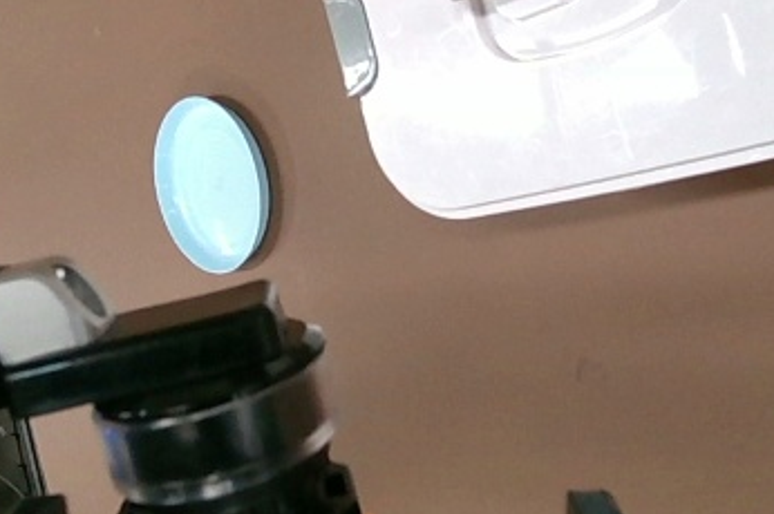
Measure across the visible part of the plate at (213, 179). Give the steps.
Physical size ~ 18.1 cm
Edges: (199, 97), (224, 270)
Apparent size = sqrt((224 - 199)**2 + (270 - 97)**2) = 175 px
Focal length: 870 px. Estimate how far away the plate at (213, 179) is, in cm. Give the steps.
Depth = focal length * physical size / apparent size = 870 * 18.1 / 175 = 90.0 cm
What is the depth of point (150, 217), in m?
1.020
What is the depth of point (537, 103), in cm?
44.9
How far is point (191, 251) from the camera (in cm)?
94.6
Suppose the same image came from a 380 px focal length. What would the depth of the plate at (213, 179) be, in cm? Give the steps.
Depth = focal length * physical size / apparent size = 380 * 18.1 / 175 = 39.3 cm
